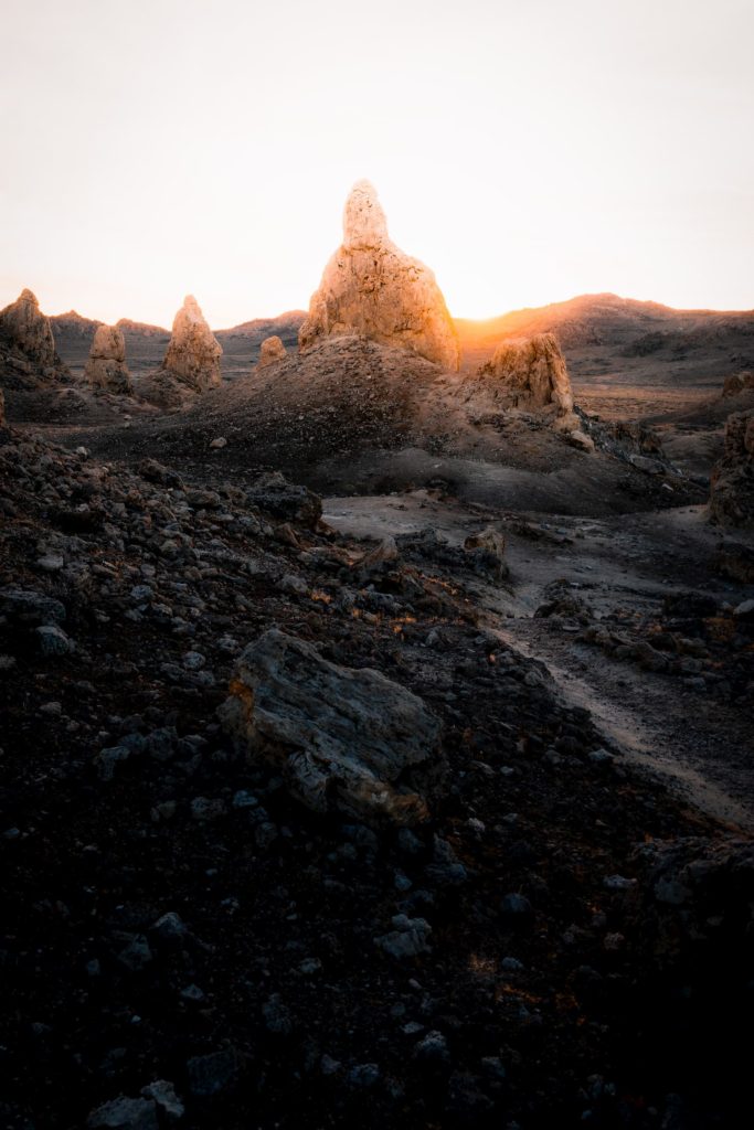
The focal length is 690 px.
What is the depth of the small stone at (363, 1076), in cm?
296.5
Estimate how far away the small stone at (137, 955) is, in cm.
328.7
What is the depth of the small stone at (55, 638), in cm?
548.0
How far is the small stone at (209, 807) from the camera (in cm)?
437.1
